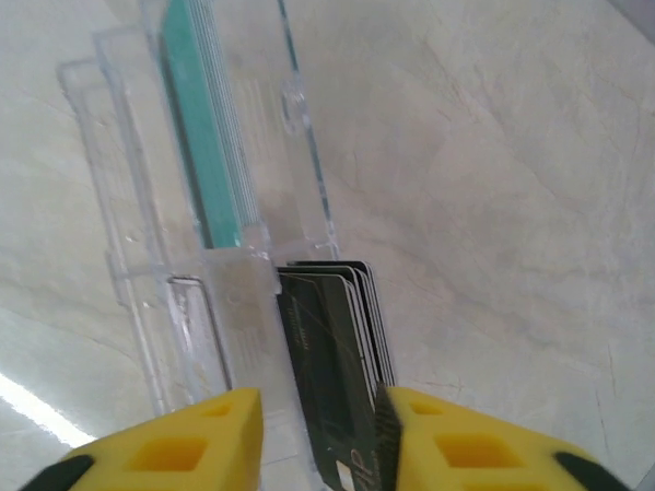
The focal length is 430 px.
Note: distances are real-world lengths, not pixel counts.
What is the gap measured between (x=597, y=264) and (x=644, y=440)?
0.392 feet

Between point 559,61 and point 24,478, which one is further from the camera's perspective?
point 559,61

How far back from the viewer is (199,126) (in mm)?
149

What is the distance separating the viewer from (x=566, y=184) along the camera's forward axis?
0.258 metres

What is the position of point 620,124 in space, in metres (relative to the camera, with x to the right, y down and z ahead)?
(0.175, -0.073, 0.261)

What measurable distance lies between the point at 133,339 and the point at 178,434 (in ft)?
0.589

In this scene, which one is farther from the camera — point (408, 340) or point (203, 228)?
point (408, 340)

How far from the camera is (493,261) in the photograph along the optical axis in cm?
25.5

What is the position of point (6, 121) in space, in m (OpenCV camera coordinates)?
(-0.164, -0.063, 0.212)

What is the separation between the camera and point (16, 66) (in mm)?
212

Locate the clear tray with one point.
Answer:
(123, 258)

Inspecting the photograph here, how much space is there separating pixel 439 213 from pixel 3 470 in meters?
0.277

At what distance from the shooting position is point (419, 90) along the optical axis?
0.242 meters

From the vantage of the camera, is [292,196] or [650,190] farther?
[650,190]

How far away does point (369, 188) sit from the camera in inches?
9.51

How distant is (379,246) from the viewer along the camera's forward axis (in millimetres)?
245

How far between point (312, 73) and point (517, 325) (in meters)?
0.189

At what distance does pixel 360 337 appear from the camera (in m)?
0.123
